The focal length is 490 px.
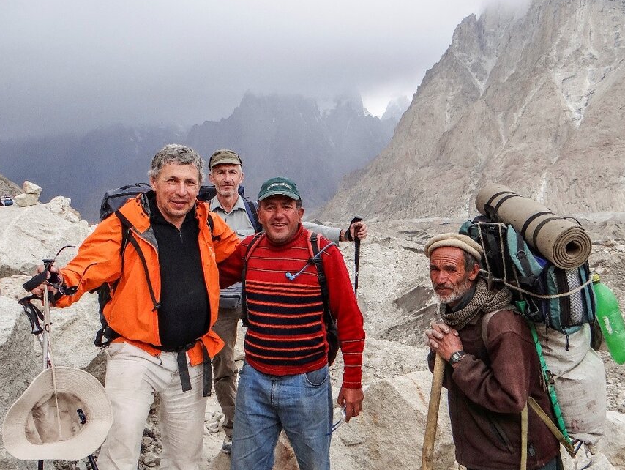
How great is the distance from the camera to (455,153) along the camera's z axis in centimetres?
6903

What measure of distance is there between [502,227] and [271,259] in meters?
1.26

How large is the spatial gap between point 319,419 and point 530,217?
1578 millimetres

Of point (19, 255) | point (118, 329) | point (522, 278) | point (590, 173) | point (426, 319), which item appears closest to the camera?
point (522, 278)

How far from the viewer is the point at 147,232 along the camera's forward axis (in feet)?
9.10

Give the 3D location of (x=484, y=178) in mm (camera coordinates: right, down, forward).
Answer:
(21260, -6894, 59900)

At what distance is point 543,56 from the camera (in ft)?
223

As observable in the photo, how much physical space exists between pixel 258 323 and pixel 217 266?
0.54 m

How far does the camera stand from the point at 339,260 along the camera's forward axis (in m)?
2.78

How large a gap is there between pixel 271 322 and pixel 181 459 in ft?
3.38

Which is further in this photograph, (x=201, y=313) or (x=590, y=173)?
(x=590, y=173)

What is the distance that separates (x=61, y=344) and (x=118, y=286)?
1.89 m

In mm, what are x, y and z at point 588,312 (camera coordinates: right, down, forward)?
(1336, 378, 2283)

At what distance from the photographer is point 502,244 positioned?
2443mm

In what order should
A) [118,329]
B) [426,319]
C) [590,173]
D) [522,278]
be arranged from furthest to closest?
[590,173], [426,319], [118,329], [522,278]

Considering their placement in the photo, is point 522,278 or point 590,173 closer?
point 522,278

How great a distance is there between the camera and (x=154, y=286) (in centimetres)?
272

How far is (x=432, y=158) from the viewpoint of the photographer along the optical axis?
2878 inches

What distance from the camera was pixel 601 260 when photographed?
10.8 meters

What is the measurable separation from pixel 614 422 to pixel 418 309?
7868 millimetres

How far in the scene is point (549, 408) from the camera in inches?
93.5

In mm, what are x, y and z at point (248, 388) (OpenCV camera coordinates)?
(-354, 860, 2777)

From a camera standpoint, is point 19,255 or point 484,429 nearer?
point 484,429
